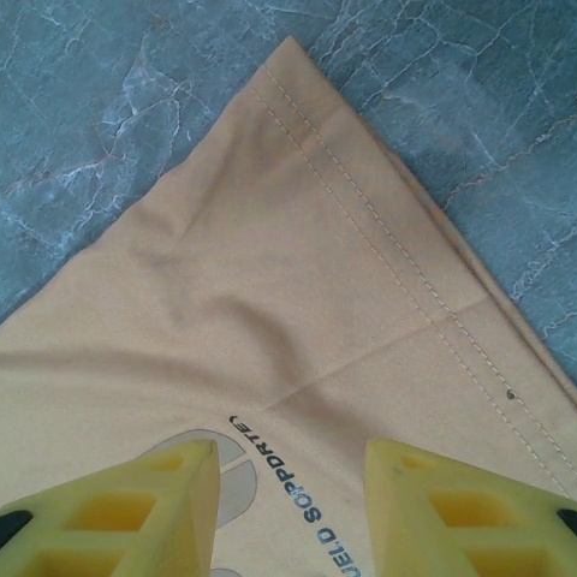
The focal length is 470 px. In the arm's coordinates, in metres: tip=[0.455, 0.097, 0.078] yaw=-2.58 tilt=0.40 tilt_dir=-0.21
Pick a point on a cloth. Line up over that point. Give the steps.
Cloth: at (286, 299)
Going straight down, the gripper lands at: (344, 365)
Offset right in the picture ≈ -0.018 m
Offset up in the picture ≈ 0.021 m
Picture right, in the arm's axes = (cos(yaw), sin(yaw)) = (cos(-2.58), sin(-2.58)) = (-0.846, -0.533)
Picture up, in the arm's axes = (-sin(yaw), cos(yaw)) = (0.533, -0.846)
Move = offset right × picture right + offset up × picture up = -0.018 × (-0.846, -0.533) + 0.021 × (0.533, -0.846) = (0.026, -0.008) m
New position = tip + move = (0.455, 0.097) + (0.026, -0.008) = (0.481, 0.089) m
Length of the move = √(0.026² + (-0.008)²) = 0.027 m
Lined up before the move (within 0.02 m)? 0.027 ≥ 0.02, so no
